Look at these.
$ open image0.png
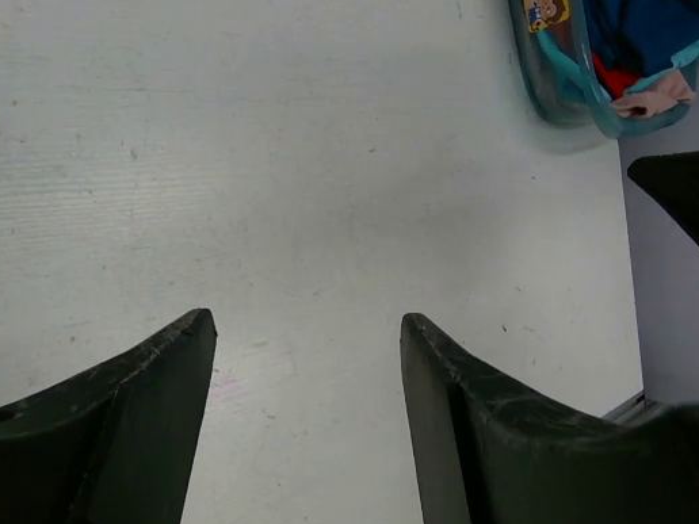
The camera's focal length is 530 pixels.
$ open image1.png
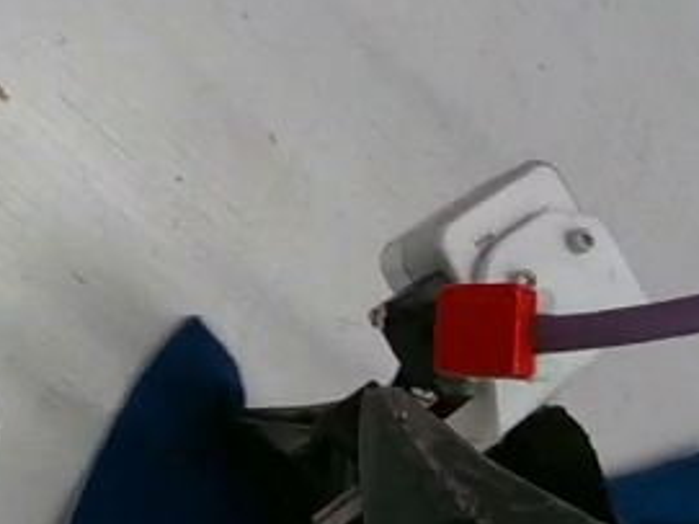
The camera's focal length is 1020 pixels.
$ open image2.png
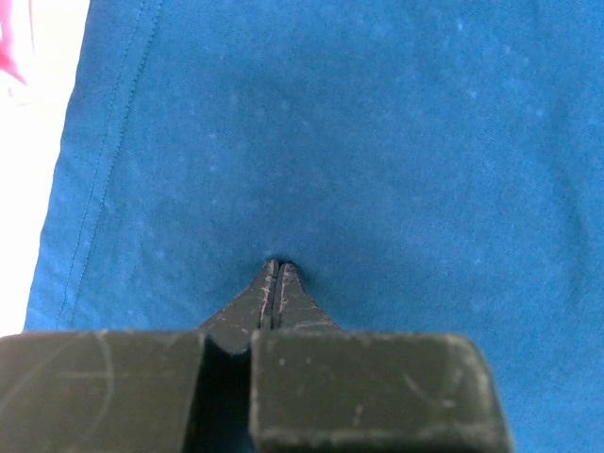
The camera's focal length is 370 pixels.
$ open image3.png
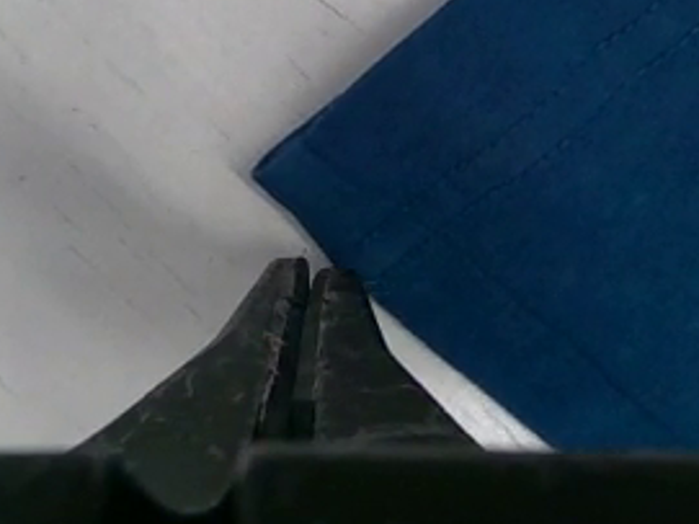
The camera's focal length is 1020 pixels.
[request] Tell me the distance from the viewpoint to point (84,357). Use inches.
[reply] Somewhere near 6.5 in.
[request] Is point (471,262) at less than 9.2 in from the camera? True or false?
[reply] true
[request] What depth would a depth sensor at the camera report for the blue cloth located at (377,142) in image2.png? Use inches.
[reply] Looks like 4.9 in.
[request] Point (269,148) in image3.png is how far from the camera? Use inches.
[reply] Somewhere near 5.9 in.
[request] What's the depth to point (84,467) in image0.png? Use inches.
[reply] The camera is 2.8 in from point (84,467) in image0.png.
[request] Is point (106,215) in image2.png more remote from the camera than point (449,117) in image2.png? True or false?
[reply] true
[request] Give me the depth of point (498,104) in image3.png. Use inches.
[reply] It's about 5.6 in away.
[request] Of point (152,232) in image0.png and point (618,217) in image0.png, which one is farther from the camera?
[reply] Farther: point (618,217) in image0.png
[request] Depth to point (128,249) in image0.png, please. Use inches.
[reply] Estimated at 12.7 in.
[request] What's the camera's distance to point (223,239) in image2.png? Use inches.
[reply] Approximately 5.7 in.
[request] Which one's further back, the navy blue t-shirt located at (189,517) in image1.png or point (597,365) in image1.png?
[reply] Point (597,365) in image1.png, by depth.
